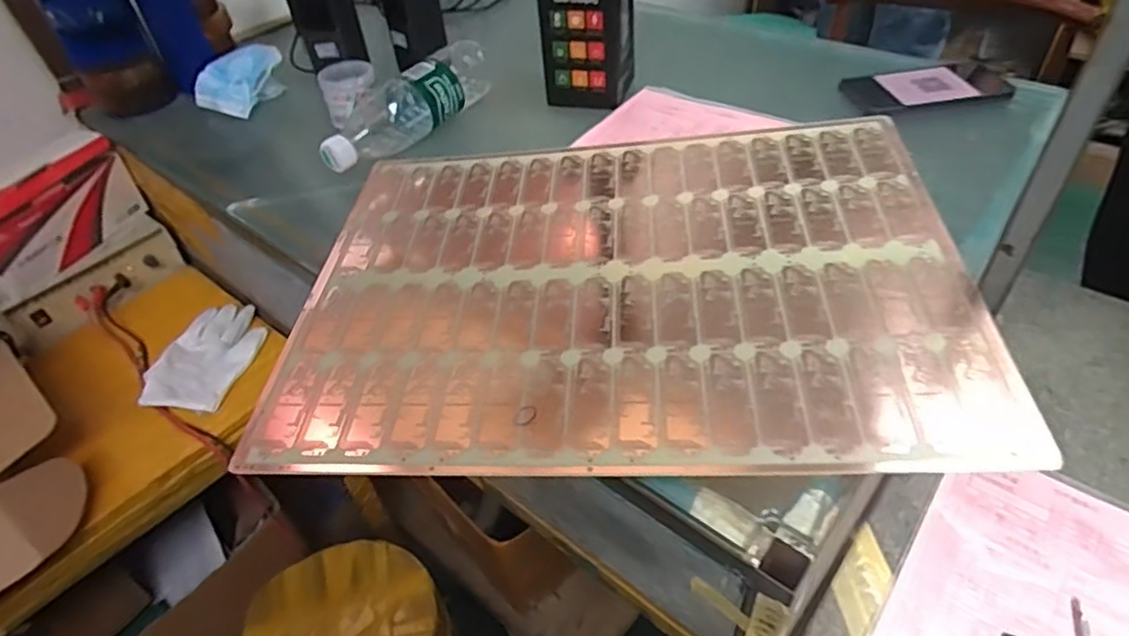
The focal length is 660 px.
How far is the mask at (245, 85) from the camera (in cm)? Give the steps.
Edge pixels: (194, 88), (285, 88)
Actual size ≈ 11.2 cm
Size in the image = 285 − 194 = 91 px
Distance from the camera = focal length × actual size / size in the image = 660 × 11.2 / 91 = 81.2 cm
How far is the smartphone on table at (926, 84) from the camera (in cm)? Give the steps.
Edge pixels: (845, 97), (1006, 76)
Actual size ≈ 17.2 cm
Size in the image = √((1006 − 845)² + (97 − 76)²) = 162 px
Distance from the camera = focal length × actual size / size in the image = 660 × 17.2 / 162 = 70.1 cm
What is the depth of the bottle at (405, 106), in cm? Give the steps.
Edge pixels: (319, 154), (484, 61)
Actual size ≈ 20.3 cm
Size in the image = √((484 − 319)² + (154 − 61)²) = 189 px
Distance from the camera = focal length × actual size / size in the image = 660 × 20.3 / 189 = 70.9 cm
